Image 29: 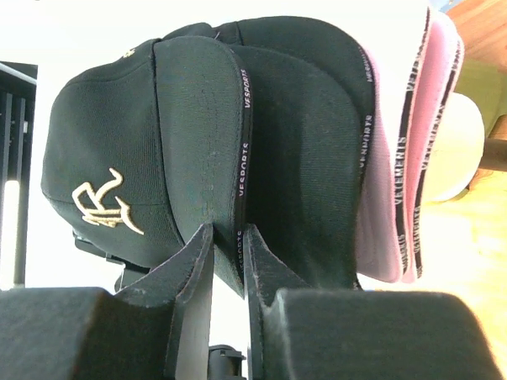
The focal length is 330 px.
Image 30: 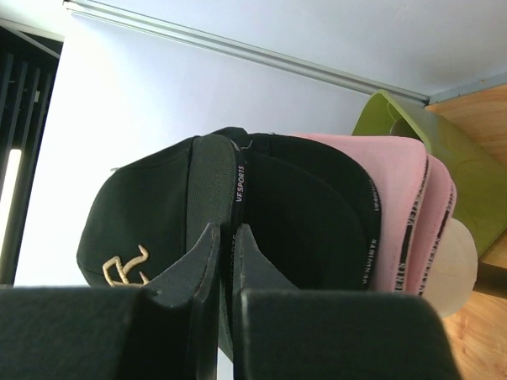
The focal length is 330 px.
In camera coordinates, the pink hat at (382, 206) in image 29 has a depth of 6 inches.
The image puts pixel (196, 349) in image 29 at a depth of 3 inches.
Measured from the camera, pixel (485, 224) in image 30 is 19 inches away.
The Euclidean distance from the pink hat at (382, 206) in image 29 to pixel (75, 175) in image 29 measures 7 inches.
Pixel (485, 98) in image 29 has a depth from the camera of 19 inches.
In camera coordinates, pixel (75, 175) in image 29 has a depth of 8 inches.
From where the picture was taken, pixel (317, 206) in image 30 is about 7 inches away.
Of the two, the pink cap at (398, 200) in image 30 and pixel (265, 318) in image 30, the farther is the pink cap at (398, 200) in image 30.
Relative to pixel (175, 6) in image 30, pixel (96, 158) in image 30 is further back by 5 inches.
